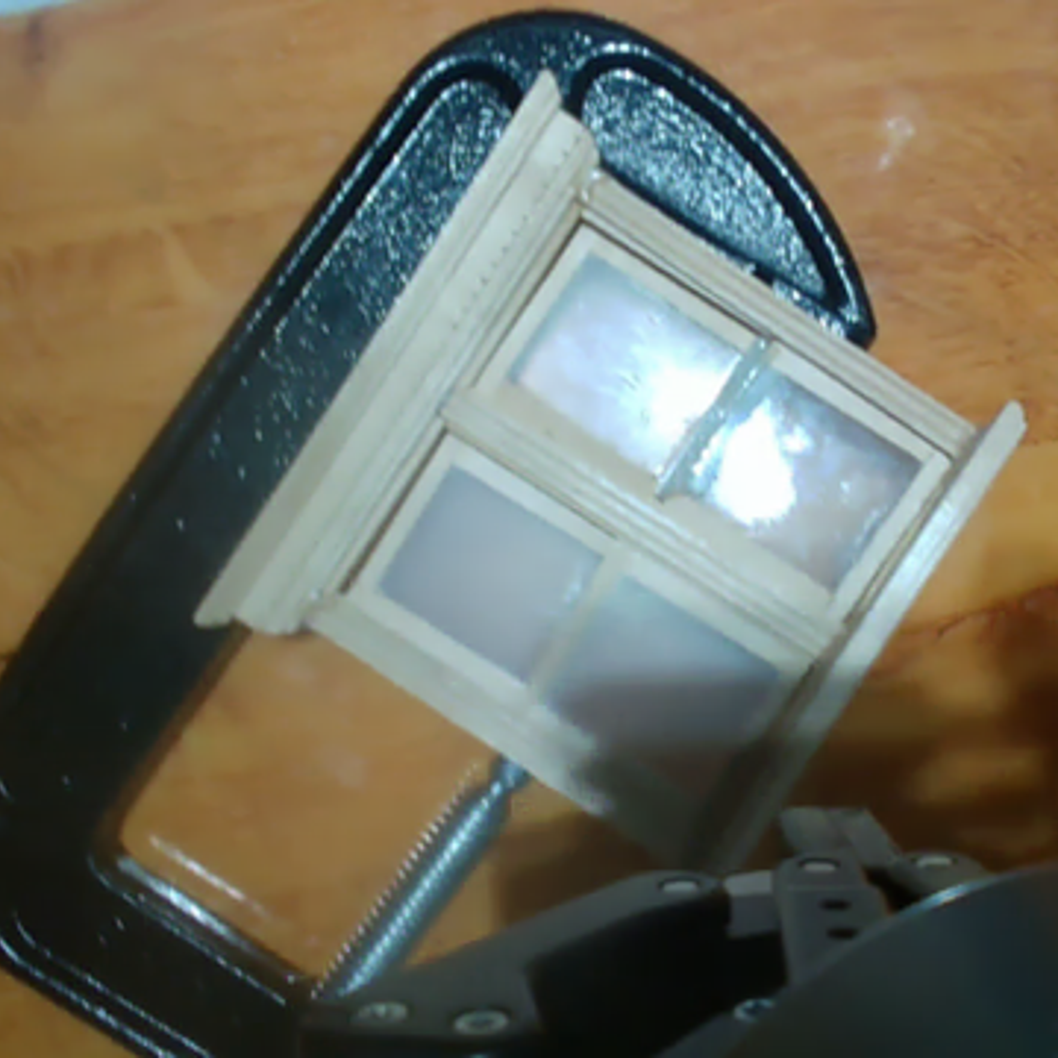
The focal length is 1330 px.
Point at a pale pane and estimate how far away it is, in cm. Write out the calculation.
Location: (486, 571)
Endpoints: (413, 526), (560, 617)
Span in the image = √((560 - 413)² + (617 - 526)²) = 173 px
Physical span ≈ 4.5 cm
Depth = focal length · physical span / span in the image = 1330 · 4.5 / 173 = 34.6 cm
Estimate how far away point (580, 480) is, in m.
0.34
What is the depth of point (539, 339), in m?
0.34
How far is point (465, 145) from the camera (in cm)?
34.5
